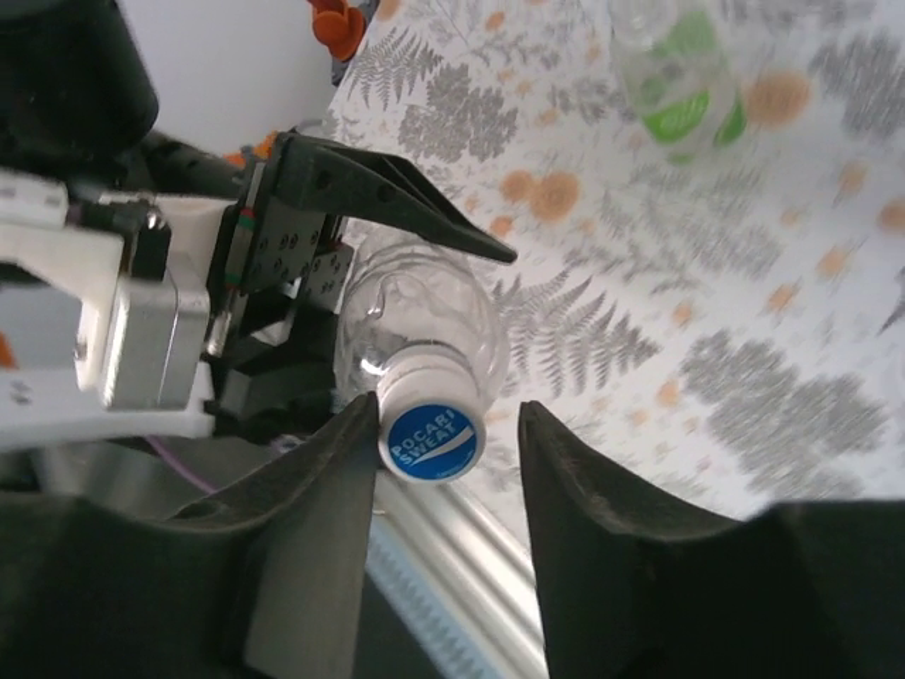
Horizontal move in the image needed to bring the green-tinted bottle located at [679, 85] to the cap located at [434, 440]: left.
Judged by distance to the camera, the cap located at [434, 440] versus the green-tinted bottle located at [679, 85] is closer.
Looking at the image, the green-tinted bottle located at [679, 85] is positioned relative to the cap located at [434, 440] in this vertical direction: up.
